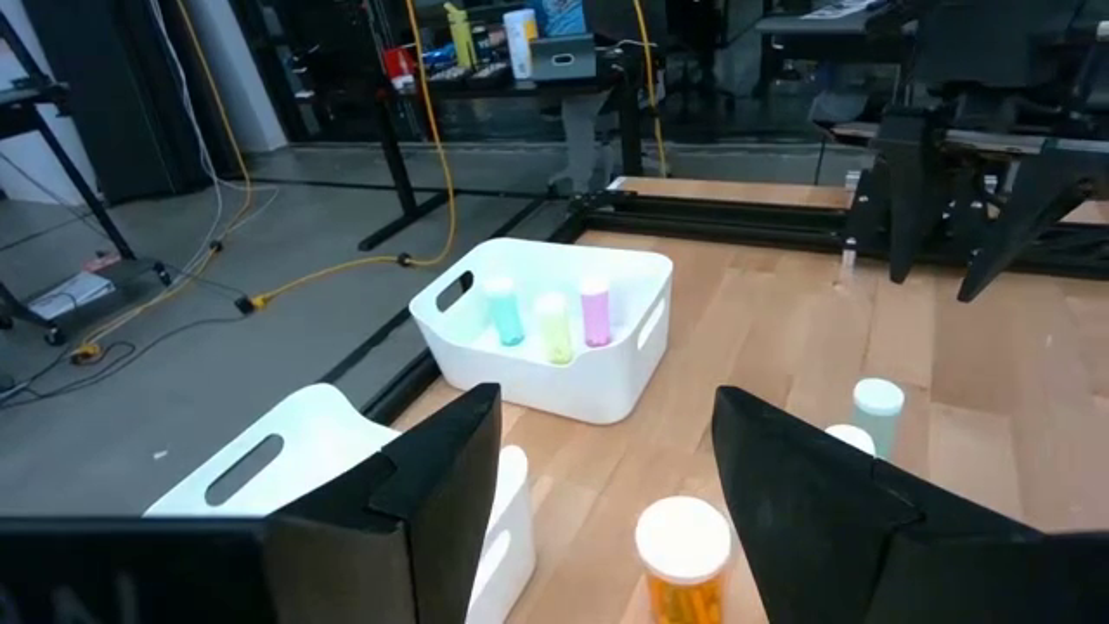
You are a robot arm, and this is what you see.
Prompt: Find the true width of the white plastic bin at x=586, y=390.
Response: 21.2 cm

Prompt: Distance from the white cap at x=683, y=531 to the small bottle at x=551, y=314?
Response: 23.7 cm

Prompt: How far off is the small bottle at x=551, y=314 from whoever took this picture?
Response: 47.7 cm

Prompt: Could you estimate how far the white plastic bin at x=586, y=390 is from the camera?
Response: 42.2 cm

